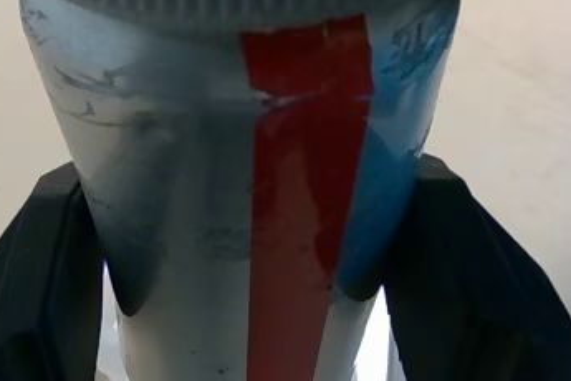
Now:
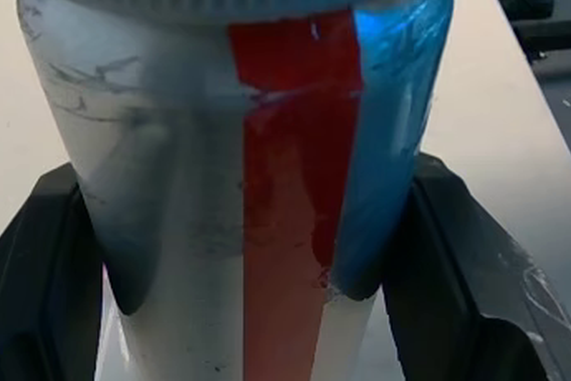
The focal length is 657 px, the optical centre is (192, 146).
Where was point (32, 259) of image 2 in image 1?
on the gripper
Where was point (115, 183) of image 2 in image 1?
on the gripper
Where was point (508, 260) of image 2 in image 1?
on the gripper
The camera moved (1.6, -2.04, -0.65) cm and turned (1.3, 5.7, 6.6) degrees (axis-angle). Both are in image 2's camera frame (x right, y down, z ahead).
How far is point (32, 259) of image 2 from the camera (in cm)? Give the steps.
Same point in image 1: it moves with the camera, so can't triangulate
Depth by eye ≈ 9.9 cm
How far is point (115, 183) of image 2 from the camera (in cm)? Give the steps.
Same point in image 1: it moves with the camera, so can't triangulate
Depth by eye ≈ 9.0 cm
